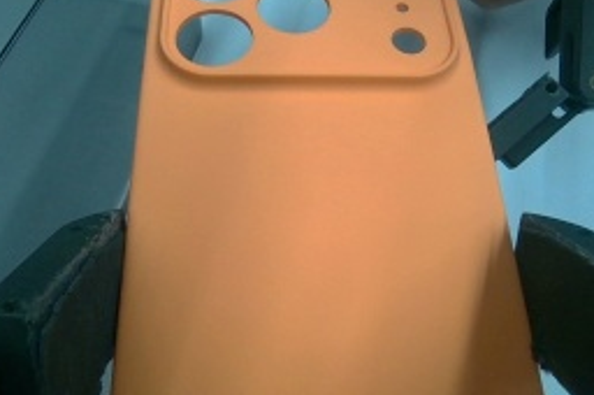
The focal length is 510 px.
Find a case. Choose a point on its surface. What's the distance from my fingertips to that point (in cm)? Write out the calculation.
Where the fingertips would meet: at (319, 242), depth ~ 11.4 cm
Case: at (319, 219), depth ~ 9.1 cm
Forward = object depth - fingertip depth = 9.1 - 11.4 = -2.3 cm
Right of the fingertips ~ -0.2 cm
Down from the fingertips ~ -0.6 cm
Total distance = sqrt(forward**2 + right**2 + down**2) = sqrt((-2.3)**2 + (-0.2)**2 + (-0.6)**2) = 2.4 cm
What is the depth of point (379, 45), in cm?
10.5
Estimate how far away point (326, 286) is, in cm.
8.6
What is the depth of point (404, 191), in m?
0.094
